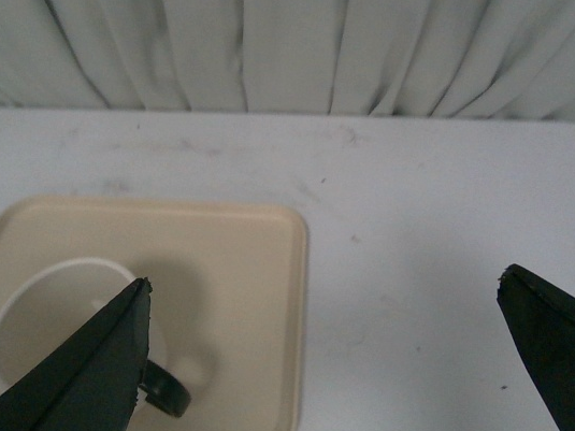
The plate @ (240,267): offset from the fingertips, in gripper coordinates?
left 3.8 cm; down 19.3 cm; forward 22.7 cm

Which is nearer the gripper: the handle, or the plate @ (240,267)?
the handle

